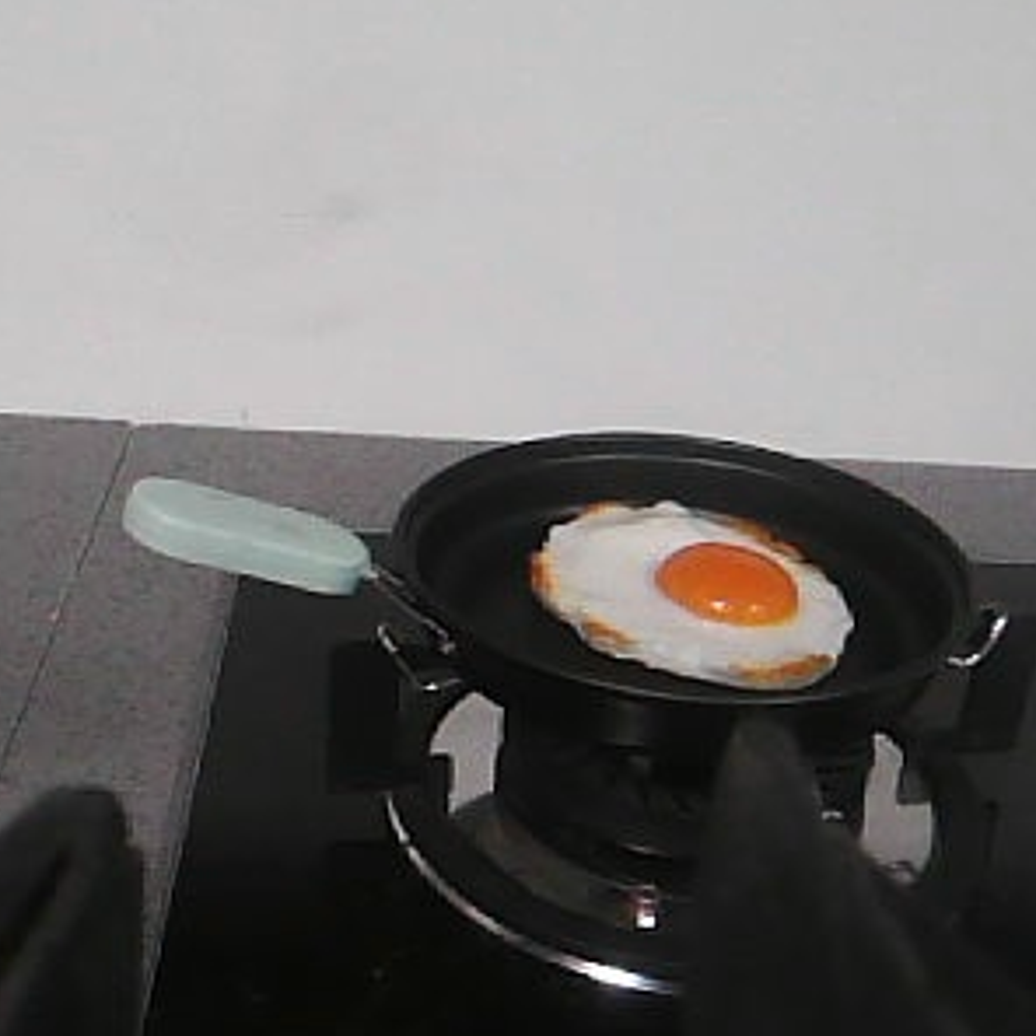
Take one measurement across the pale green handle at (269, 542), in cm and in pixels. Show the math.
Real span ≈ 6.5 cm
Endpoints: (123, 506), (370, 568)
Span in pixels = √((370 - 123)² + (568 - 506)²) = 255 px
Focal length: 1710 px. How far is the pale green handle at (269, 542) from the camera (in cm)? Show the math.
Distance from the camera = focal length × real span / span in pixels = 1710 × 6.5 / 255 = 43.6 cm
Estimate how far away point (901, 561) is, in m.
0.501
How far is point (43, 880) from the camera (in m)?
0.101
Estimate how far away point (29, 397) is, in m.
0.755
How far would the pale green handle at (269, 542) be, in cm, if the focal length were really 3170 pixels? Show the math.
Distance from the camera = focal length × real span / span in pixels = 3170 × 6.5 / 255 = 80.8 cm
